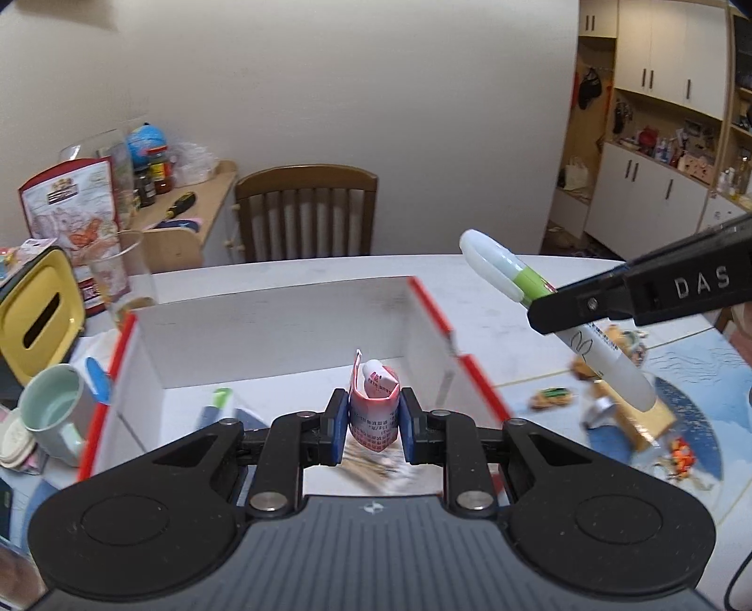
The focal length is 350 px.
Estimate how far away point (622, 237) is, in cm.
211.2
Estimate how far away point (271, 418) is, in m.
0.322
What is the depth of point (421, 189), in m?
1.222
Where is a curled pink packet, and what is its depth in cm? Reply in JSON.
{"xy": [372, 416], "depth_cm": 13.4}
